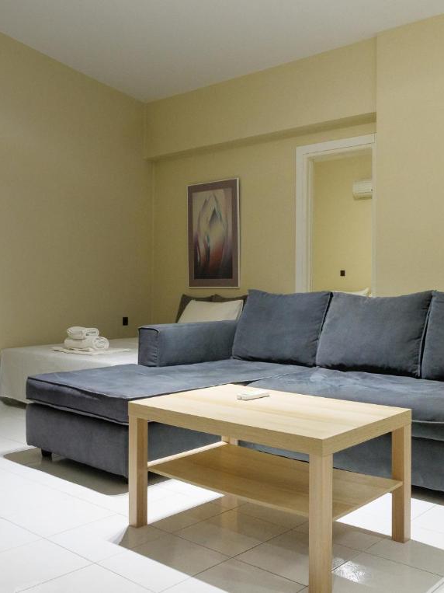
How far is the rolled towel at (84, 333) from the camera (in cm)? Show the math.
Edges: (66, 333), (99, 333)
Real size across the line of sight ≈ 27.0 cm
Size in the image = 99 - 66 = 33 px
Focal length ≈ 590 px
Distance from the camera = focal length * real size / size in the image = 590 * 27.0 / 33 = 482.7 cm
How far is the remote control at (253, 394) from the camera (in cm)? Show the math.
Edges: (236, 398), (269, 391)
Real size across the line of sight ≈ 13.7 cm
Size in the image = sqrt((269 - 236)^2 + (398 - 391)^2) = 34 px
Distance from the camera = focal length * real size / size in the image = 590 * 13.7 / 34 = 237.7 cm
